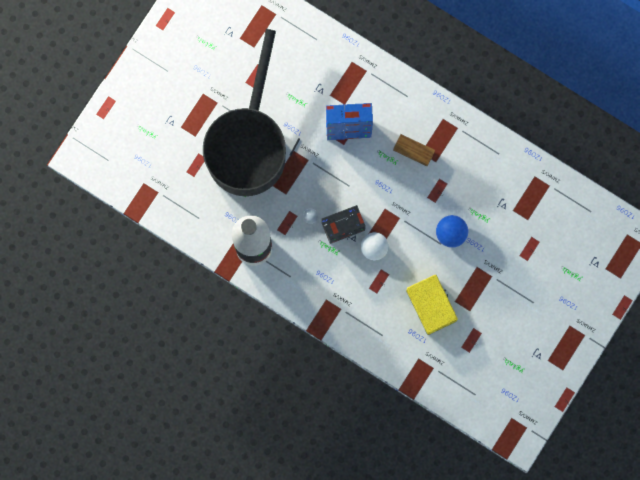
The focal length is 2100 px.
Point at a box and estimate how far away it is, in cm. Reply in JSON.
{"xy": [349, 121], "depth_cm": 419.7}
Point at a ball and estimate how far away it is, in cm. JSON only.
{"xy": [452, 231], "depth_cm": 427.7}
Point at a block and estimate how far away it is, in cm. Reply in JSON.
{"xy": [413, 150], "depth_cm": 434.2}
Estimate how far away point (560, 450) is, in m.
4.978
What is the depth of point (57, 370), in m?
5.009
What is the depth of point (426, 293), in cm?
428.5
